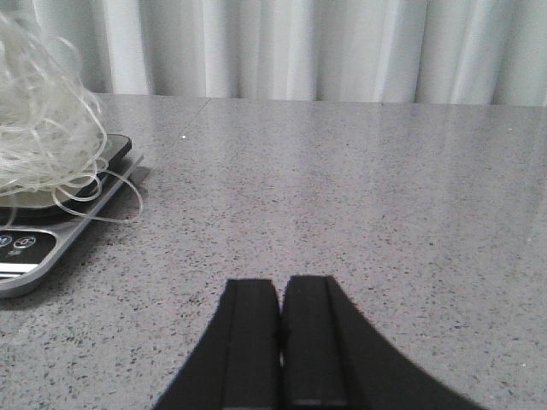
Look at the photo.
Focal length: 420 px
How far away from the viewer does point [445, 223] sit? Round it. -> Around 13 in.
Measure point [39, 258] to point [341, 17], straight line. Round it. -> About 22 in, straight-line.
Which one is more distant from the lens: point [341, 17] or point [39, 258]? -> Point [341, 17] is the more distant one.
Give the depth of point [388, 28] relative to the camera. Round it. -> About 25 in.
